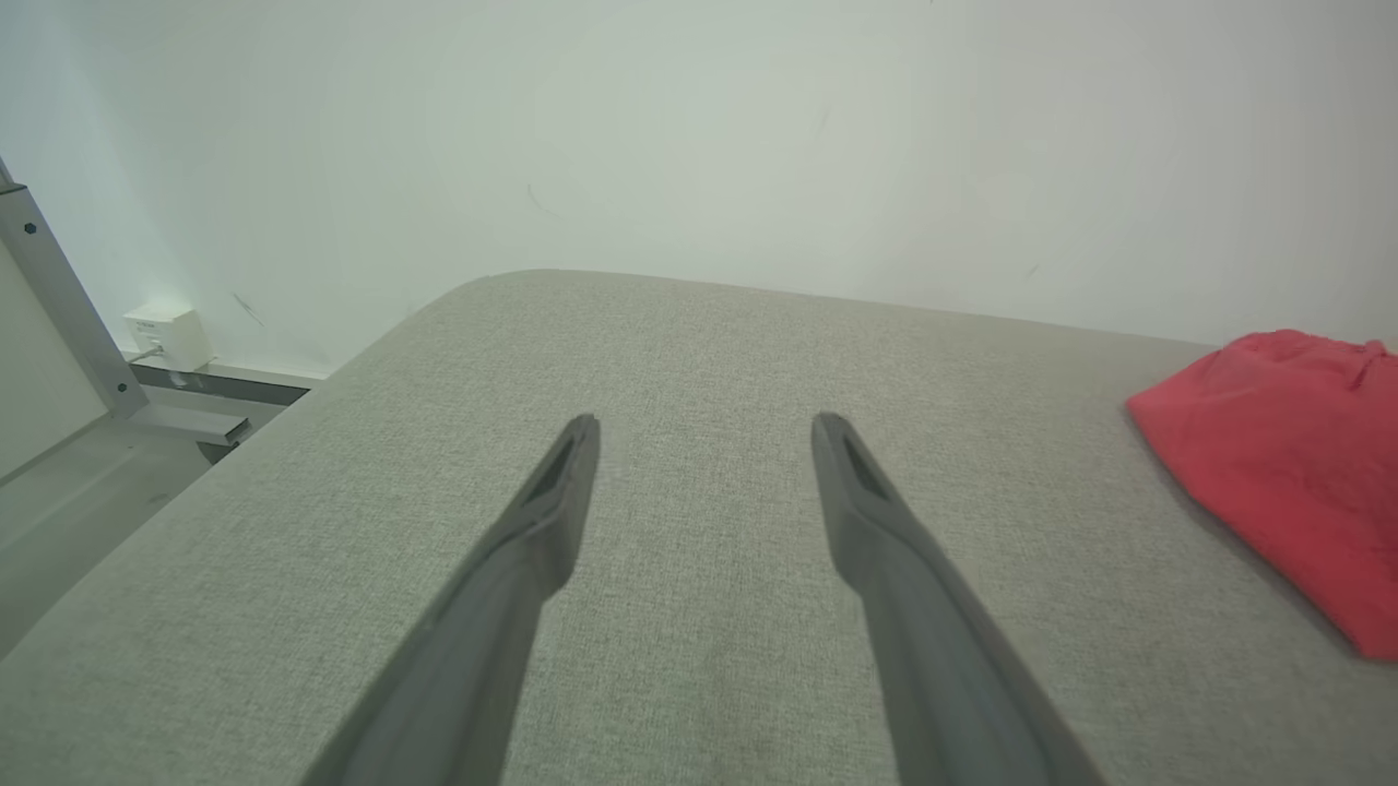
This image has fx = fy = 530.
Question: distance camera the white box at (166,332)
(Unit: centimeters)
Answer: Around 72.2 cm.

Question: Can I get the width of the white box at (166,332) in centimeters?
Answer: Looks like 9.2 cm.

